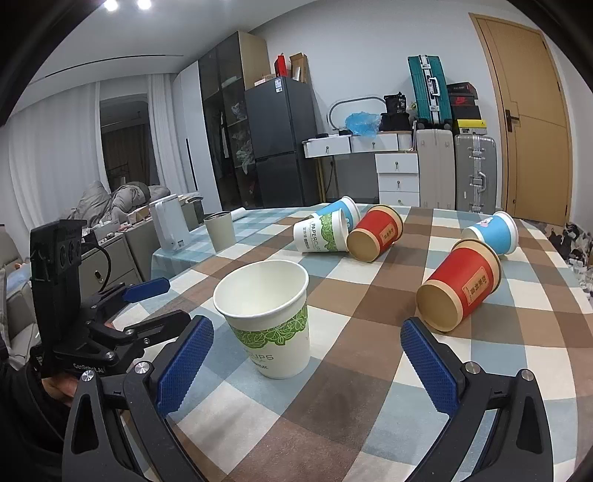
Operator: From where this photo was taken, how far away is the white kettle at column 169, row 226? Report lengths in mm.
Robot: 812 mm
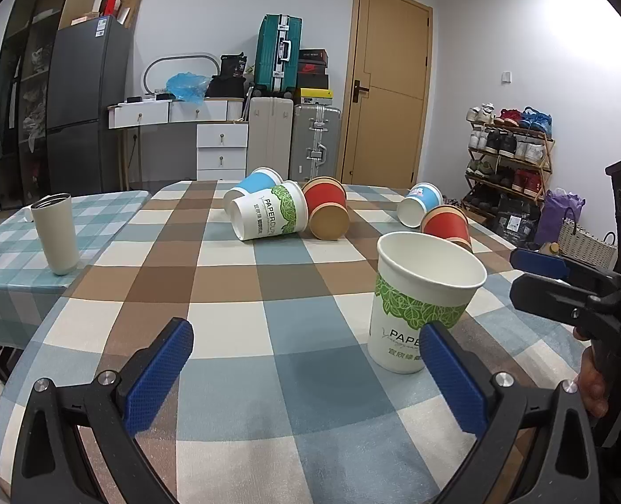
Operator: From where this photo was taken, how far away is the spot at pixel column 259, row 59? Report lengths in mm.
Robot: 1527 mm
